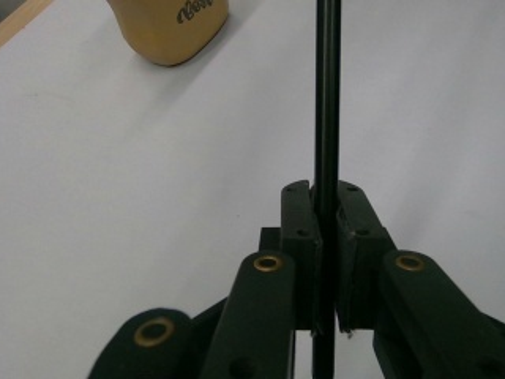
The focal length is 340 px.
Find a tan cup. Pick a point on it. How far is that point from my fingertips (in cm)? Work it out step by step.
Where the fingertips would meet: pixel (313, 211), depth ~ 11.4 cm
Tan cup: pixel (169, 27), depth ~ 23.2 cm
Ahead = object depth - fingertip depth = 23.2 - 11.4 = 11.8 cm
Right of the fingertips ~ -8.8 cm
Down from the fingertips ~ -11.7 cm
Straight-line distance = sqrt(ahead**2 + right**2 + down**2) = sqrt(11.8**2 + (-8.8)**2 + (-11.7)**2) = 18.8 cm
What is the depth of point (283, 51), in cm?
24.4
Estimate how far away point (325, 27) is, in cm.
8.3
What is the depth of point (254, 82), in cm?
23.7
